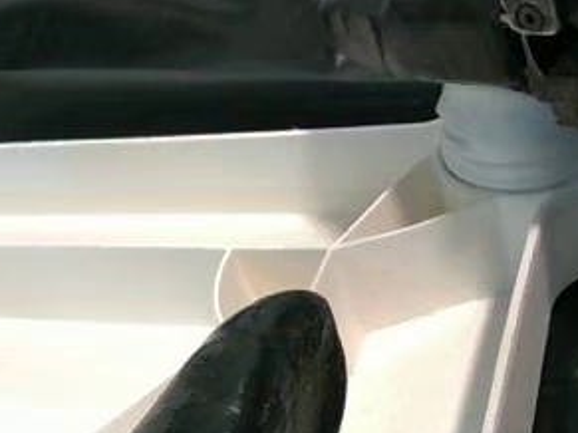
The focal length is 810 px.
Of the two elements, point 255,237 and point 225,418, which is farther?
point 255,237

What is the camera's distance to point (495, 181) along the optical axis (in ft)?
0.681

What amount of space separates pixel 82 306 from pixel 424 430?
0.134 m

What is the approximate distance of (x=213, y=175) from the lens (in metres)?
0.277

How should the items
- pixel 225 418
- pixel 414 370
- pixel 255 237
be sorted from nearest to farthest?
1. pixel 225 418
2. pixel 414 370
3. pixel 255 237

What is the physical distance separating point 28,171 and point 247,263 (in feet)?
0.373

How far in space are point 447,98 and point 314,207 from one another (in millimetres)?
73

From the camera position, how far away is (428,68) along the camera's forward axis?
0.569 ft

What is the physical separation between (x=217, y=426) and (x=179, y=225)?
22.5 cm

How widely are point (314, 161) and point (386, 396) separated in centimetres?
8.6

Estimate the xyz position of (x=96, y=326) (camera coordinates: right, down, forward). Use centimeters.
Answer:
(-6.2, 3.6, 27.7)

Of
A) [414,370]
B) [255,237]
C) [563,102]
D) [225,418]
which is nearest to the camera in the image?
[225,418]

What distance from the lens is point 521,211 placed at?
0.204 m

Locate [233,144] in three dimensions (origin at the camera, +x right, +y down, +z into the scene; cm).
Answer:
(-1.7, -2.3, 26.6)

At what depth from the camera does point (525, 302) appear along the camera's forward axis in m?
0.183

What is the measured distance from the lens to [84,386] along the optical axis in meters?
0.259

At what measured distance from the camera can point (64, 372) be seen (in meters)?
0.266

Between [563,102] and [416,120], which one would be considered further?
[416,120]

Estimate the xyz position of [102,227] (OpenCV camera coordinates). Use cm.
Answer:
(-6.6, 0.4, 30.5)

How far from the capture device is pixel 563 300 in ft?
0.727

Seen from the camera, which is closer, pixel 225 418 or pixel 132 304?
pixel 225 418

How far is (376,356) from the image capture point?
0.696 ft

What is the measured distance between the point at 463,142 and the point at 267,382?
14.7 centimetres
